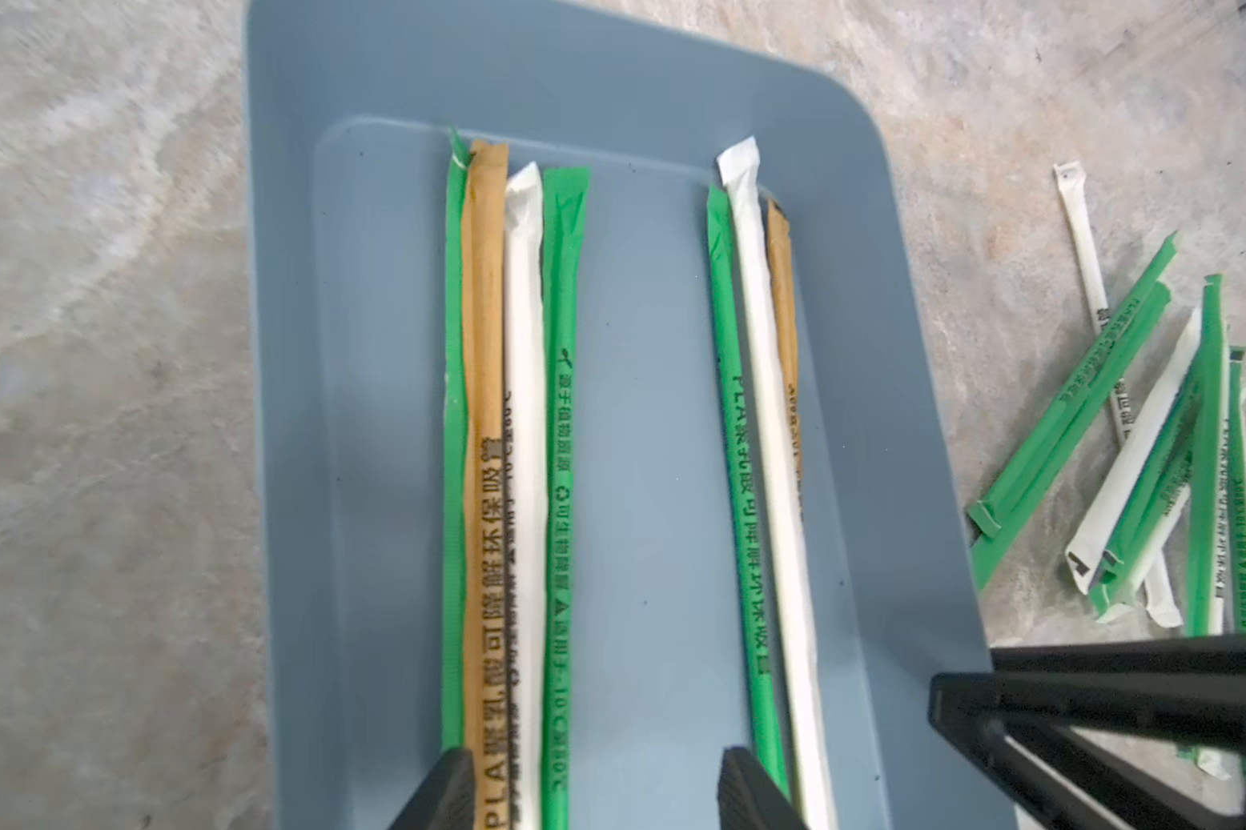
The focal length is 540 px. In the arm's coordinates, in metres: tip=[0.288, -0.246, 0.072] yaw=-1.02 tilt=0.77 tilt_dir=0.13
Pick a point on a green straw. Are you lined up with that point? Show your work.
Green straw: pixel (721, 229)
Spot straight below the gripper: (535, 711)
Offset right in the picture ≈ 0.060 m
Offset up in the picture ≈ 0.142 m
Picture right, in the arm's axes = (cos(yaw), sin(yaw)) = (cos(-1.02), sin(-1.02)) = (0.523, -0.852)
Picture up, in the arm's axes = (-sin(yaw), cos(yaw)) = (0.852, 0.523)
Move = offset right × picture right + offset up × picture up = 0.060 × (0.523, -0.852) + 0.142 × (0.852, 0.523) = (0.152, 0.023) m
Goal = tip + move = (0.288, -0.246) + (0.152, 0.023) = (0.440, -0.223) m
Distance to move = √(0.152² + 0.023²) = 0.154 m
Lined up (within 0.02 m)? 0.154 ≥ 0.02, so no
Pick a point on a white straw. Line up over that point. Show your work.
White straw: pixel (742, 159)
Spot straight below the gripper: (535, 711)
Offset right in the picture ≈ 0.066 m
Offset up in the picture ≈ 0.165 m
Picture right, in the arm's axes = (cos(yaw), sin(yaw)) = (cos(-1.02), sin(-1.02)) = (0.523, -0.852)
Picture up, in the arm's axes = (-sin(yaw), cos(yaw)) = (0.852, 0.523)
Move = offset right × picture right + offset up × picture up = 0.066 × (0.523, -0.852) + 0.165 × (0.852, 0.523) = (0.175, 0.030) m
Goal = tip + move = (0.288, -0.246) + (0.175, 0.030) = (0.463, -0.216) m
Distance to move = √(0.175² + 0.030²) = 0.178 m
Lined up already (within 0.02 m)? 0.178 ≥ 0.02, so no
